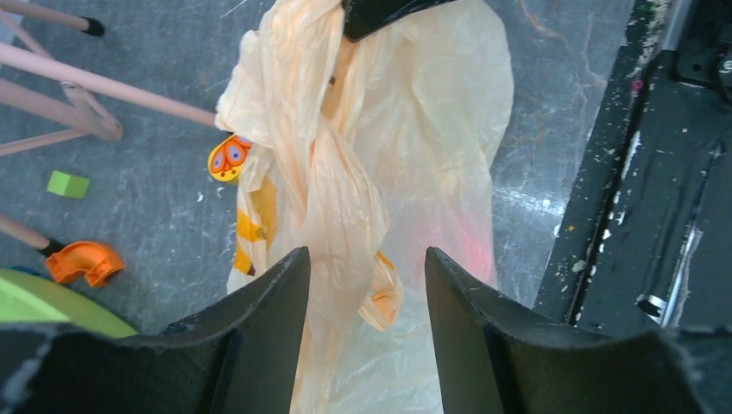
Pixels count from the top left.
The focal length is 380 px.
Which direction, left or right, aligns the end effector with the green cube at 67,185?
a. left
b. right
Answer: a. left
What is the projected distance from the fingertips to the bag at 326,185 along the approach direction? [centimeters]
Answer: 2.1 cm
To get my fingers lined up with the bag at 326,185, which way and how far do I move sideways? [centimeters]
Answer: Left: 1.6 cm
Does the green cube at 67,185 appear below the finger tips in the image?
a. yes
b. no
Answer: b. no
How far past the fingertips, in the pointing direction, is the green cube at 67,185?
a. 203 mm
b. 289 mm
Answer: a. 203 mm
